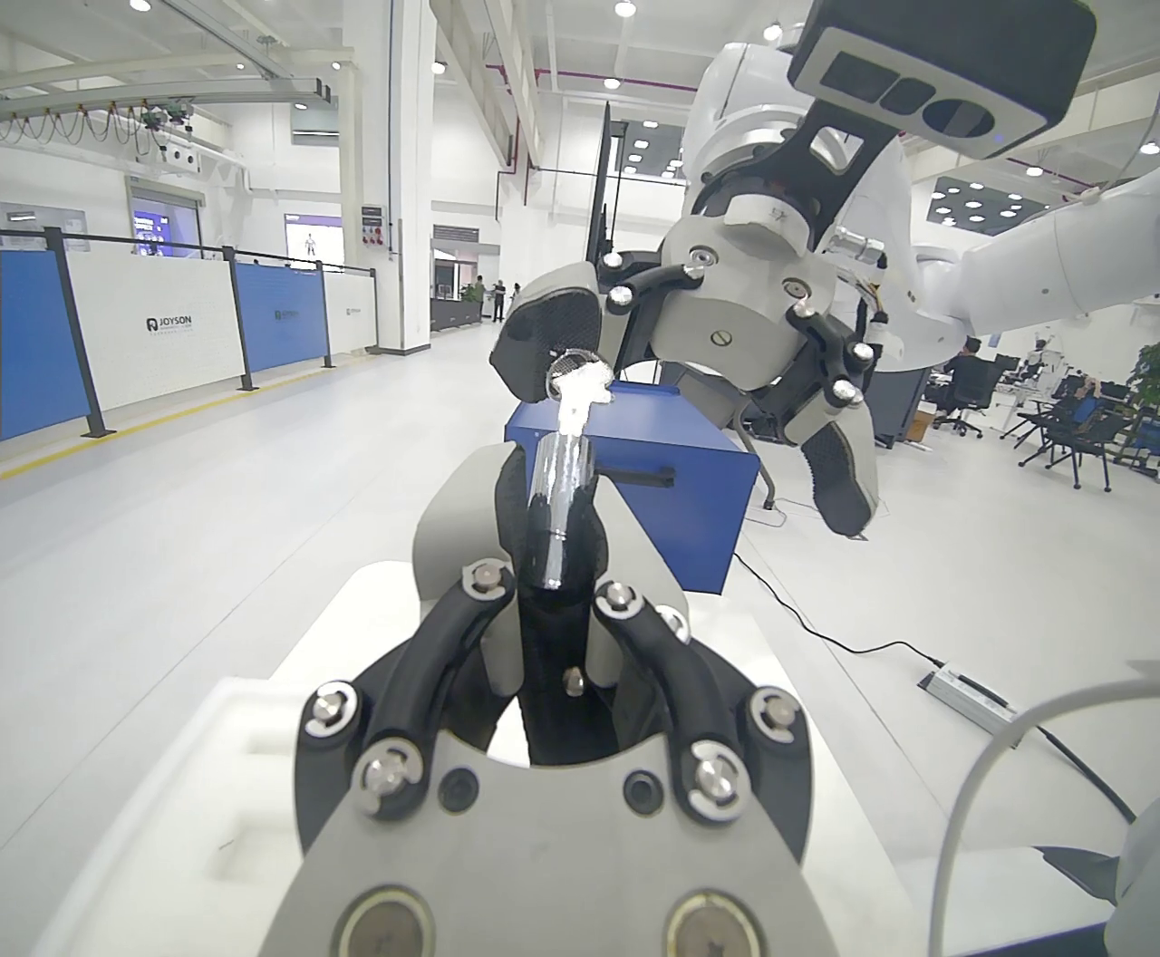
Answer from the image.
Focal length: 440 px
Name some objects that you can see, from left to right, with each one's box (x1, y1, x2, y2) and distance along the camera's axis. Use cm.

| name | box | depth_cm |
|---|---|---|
| white plastic tray | [34, 679, 311, 957] | 26.9 |
| white barrier panel | [67, 243, 244, 410] | 284.9 |
| blue barrier panel | [236, 263, 327, 372] | 410.0 |
| white barrier panel | [324, 272, 377, 354] | 518.2 |
| blue metal box | [505, 382, 759, 594] | 69.1 |
| white power strip | [919, 665, 1019, 735] | 129.4 |
| black office chair | [933, 359, 1006, 439] | 529.1 |

